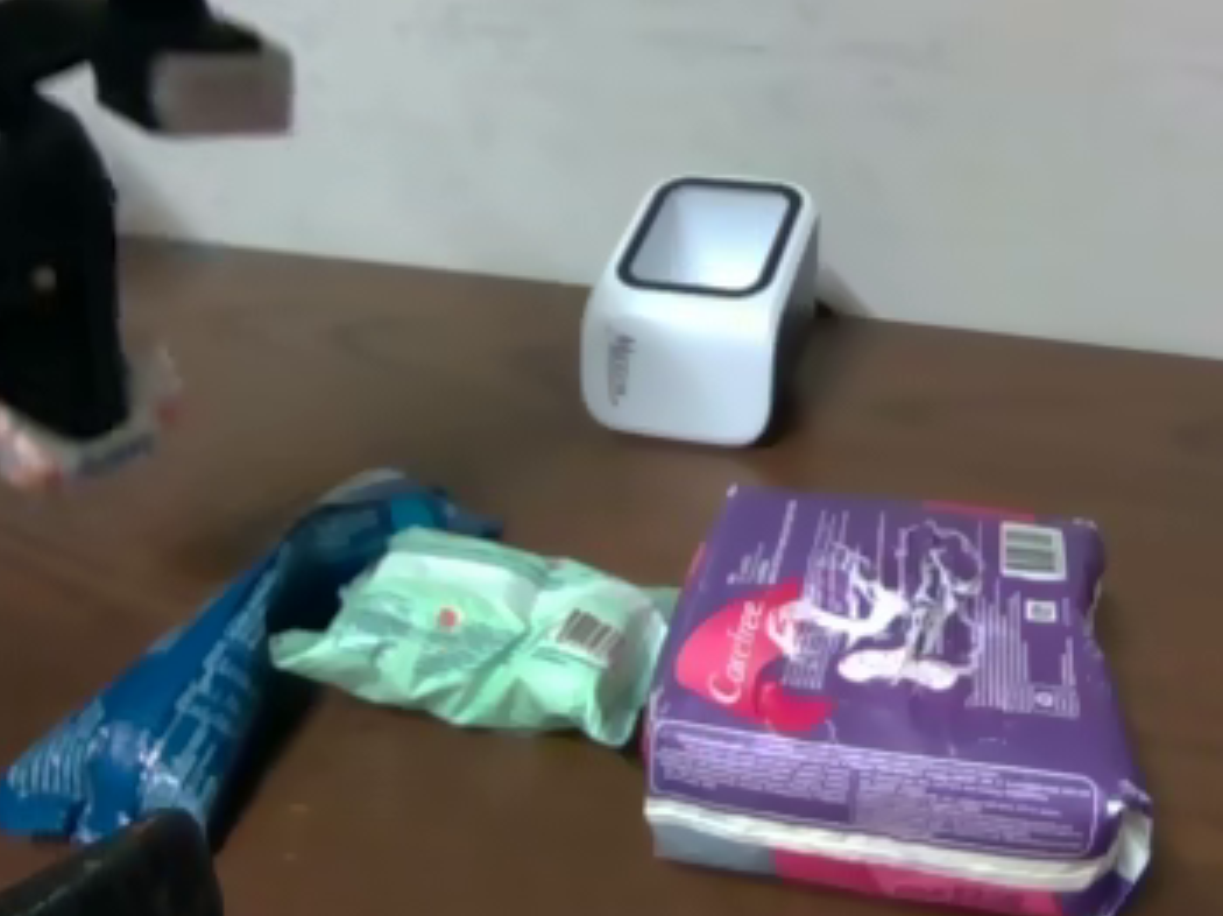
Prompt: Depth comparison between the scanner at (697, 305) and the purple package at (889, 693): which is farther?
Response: The scanner

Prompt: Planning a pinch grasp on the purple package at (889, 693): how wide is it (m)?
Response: 0.115 m

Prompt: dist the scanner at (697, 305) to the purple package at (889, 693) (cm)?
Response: 24.2 cm

